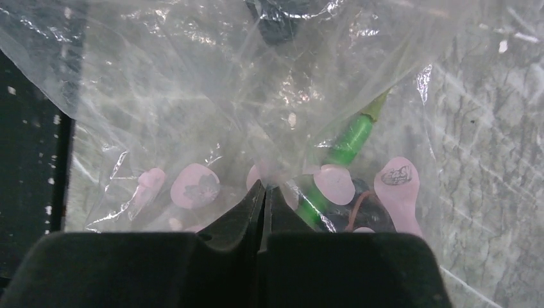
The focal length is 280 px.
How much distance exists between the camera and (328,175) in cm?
15.6

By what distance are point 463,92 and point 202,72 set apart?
0.555ft

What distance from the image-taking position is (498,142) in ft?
0.617

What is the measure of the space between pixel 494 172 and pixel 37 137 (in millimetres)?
305

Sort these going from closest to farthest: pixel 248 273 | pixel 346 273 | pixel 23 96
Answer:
pixel 346 273 → pixel 248 273 → pixel 23 96

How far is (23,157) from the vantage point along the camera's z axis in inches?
6.95

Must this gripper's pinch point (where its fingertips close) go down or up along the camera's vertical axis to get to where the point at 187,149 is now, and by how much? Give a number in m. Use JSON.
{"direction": "up", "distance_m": 0.021}

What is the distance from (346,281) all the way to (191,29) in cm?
17.4

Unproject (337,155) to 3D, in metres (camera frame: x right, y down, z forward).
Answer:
(0.039, 0.002, 0.179)

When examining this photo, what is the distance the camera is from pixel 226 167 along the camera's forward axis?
18.4cm

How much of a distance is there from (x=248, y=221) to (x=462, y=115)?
170 millimetres

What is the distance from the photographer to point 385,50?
0.174 m

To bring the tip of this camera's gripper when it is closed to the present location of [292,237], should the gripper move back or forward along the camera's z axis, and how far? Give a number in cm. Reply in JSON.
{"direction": "back", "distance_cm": 11.6}

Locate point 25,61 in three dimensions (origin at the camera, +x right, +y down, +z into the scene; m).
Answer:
(-0.152, -0.055, 0.166)

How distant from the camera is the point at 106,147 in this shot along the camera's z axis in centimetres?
17.8

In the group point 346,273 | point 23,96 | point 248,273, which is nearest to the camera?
point 346,273

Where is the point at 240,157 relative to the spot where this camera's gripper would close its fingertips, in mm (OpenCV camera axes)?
(-18, -15, 33)

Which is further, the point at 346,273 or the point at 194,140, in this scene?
the point at 194,140

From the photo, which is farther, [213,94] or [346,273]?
[213,94]

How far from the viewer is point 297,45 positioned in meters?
0.171

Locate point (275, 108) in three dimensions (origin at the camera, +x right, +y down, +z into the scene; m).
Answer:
(-0.001, -0.028, 0.178)

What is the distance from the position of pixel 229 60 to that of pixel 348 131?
0.286ft

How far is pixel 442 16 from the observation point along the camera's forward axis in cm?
17.2

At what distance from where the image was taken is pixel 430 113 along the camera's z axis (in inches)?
7.19

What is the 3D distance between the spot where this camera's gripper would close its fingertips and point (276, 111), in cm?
5.4

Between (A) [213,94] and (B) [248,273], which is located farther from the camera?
(A) [213,94]

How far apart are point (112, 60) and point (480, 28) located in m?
0.230
